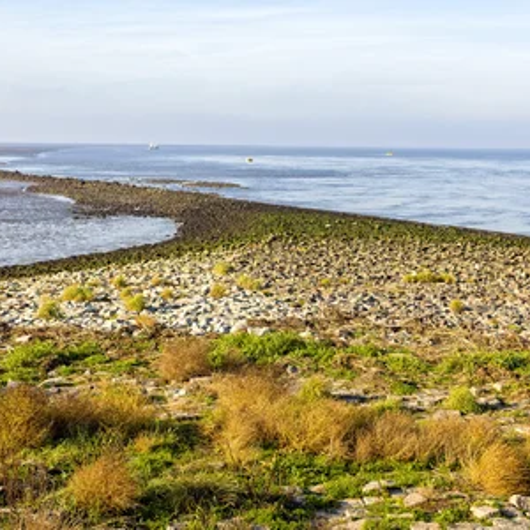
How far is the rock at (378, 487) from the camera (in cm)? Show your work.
Opposite edges: (362, 487), (394, 486)
True size ≈ 33.4 cm
Size in pixels = √((394 - 362)² + (487 - 486)²) = 32 px
Focal length ≈ 770 px
Distance = focal length × true size / size in pixels = 770 × 33.4 / 32 = 803.7 cm
